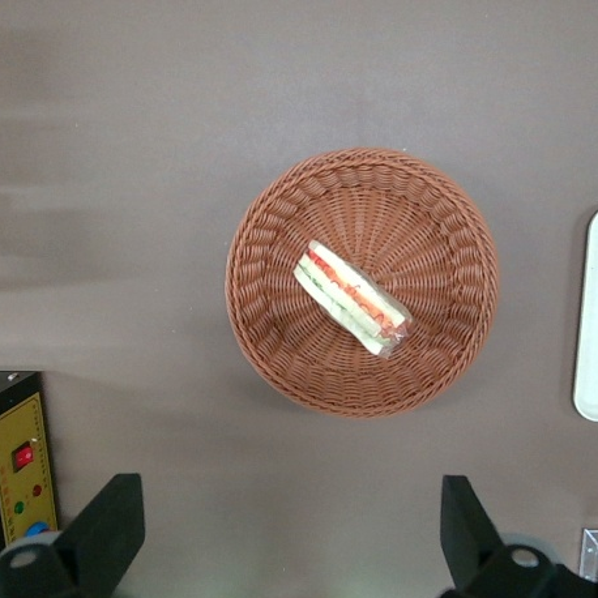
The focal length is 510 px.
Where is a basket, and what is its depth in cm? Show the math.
Position in the image: (291, 359)
Opposite edges: (225, 283), (498, 283)
Apparent size = 498 - 225 = 273 px
True size ≈ 29.1 cm
Depth = focal length × true size / apparent size = 510 × 29.1 / 273 = 54.4 cm
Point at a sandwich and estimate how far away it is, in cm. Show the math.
Position in the image: (354, 299)
Opposite edges: (332, 318), (366, 278)
Apparent size = √((366 - 332)² + (318 - 278)²) = 52 px
True size ≈ 5.2 cm
Depth = focal length × true size / apparent size = 510 × 5.2 / 52 = 51.0 cm
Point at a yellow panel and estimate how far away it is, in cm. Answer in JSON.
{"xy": [17, 458], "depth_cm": 57.3}
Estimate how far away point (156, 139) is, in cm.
56.5
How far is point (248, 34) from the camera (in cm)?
54.1
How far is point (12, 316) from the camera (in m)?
0.613
